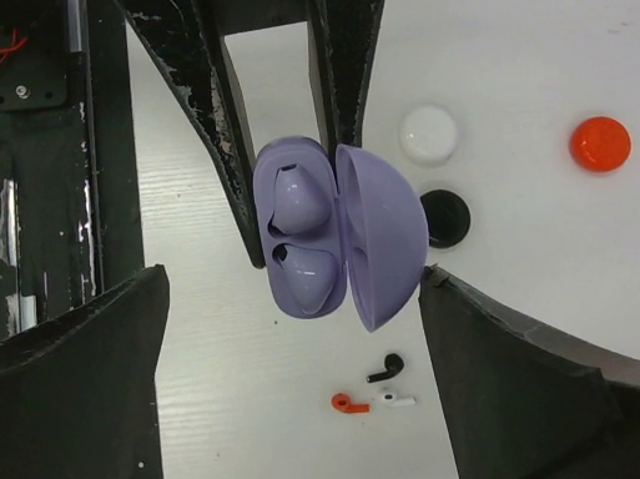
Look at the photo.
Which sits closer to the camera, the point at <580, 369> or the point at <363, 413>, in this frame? Pretty sure it's the point at <580, 369>.
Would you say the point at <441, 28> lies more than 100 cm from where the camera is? no
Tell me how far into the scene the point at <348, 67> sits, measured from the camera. Estimated at 11.4 cm.
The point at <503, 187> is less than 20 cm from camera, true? no
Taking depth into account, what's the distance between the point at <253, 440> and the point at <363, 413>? My estimate is 9.0 cm.
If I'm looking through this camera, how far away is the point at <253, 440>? Close to 38.8 cm.
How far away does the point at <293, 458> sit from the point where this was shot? The camera is 38.9 cm from the point at <293, 458>.
